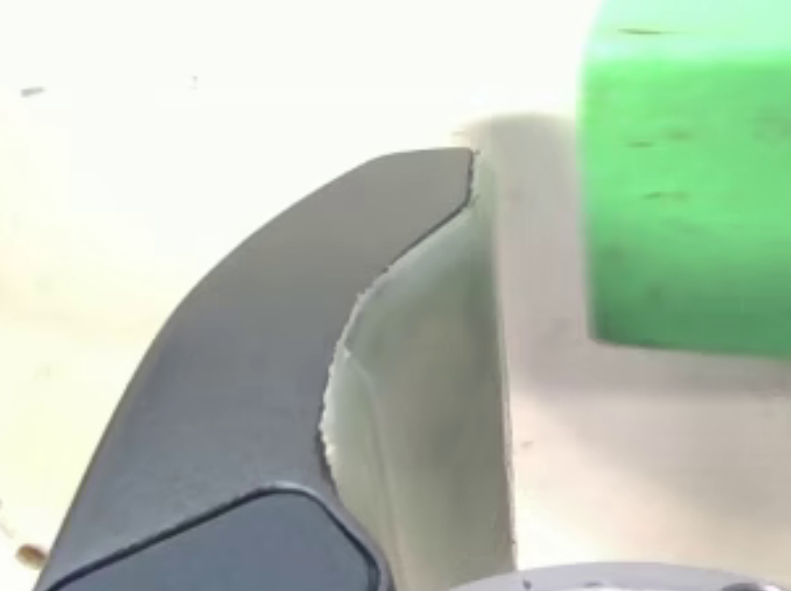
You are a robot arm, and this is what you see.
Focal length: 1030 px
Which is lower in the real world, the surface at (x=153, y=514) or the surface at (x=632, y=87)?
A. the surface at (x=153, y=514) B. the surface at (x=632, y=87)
B
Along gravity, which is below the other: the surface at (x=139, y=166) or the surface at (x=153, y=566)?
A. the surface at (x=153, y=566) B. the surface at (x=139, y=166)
B
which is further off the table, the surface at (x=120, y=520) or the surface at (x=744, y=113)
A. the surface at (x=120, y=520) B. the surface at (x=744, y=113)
A
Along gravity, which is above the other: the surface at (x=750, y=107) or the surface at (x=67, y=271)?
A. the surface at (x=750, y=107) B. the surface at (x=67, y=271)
A
